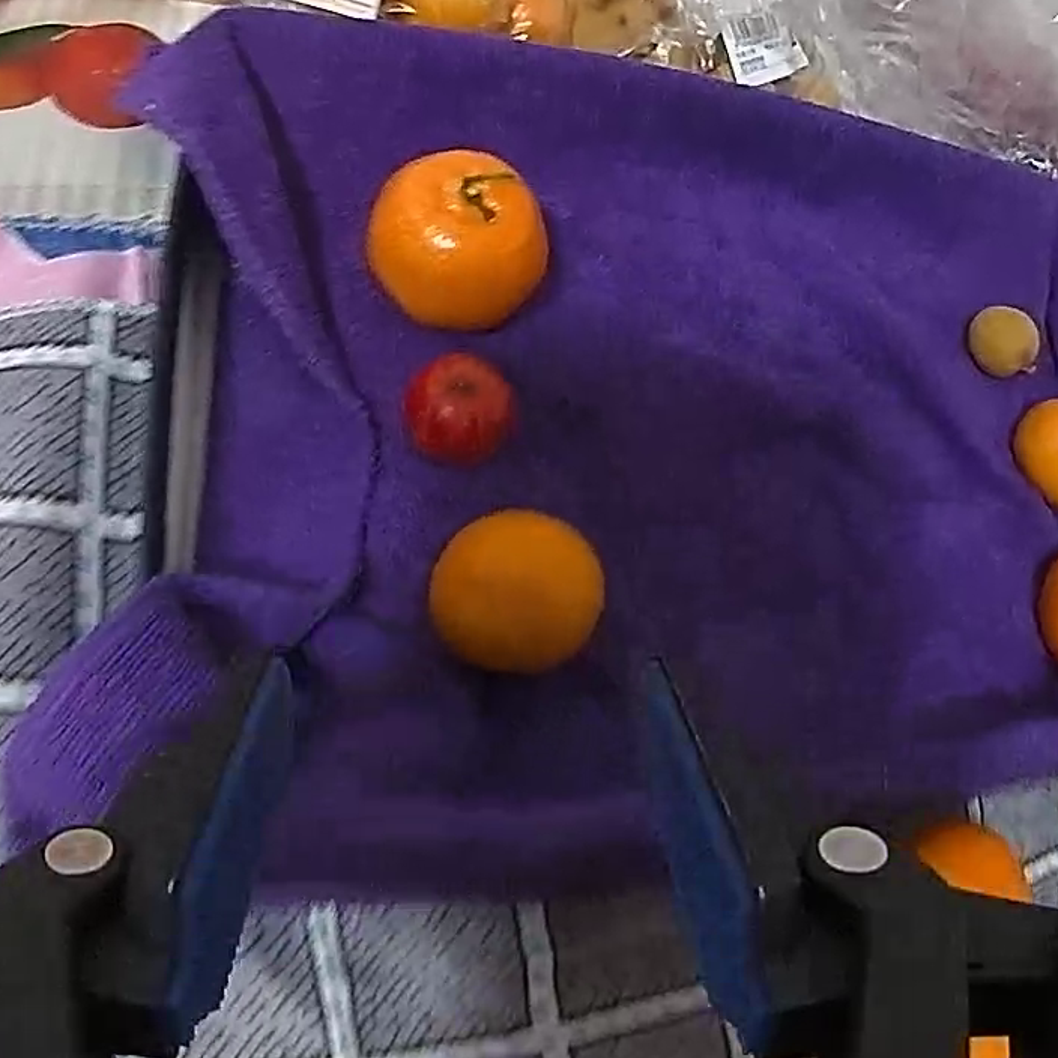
If you swept your gaze across the photo from one side edge to the other, which edge, right or left, should you start from to reach the purple towel at column 782, row 329 as late as possible?

Left.

Would the small red fruit at column 459, row 408 have a bigger row number than the stemmed mandarin at column 459, row 235 in an image array where row 0 is the top?

Yes.

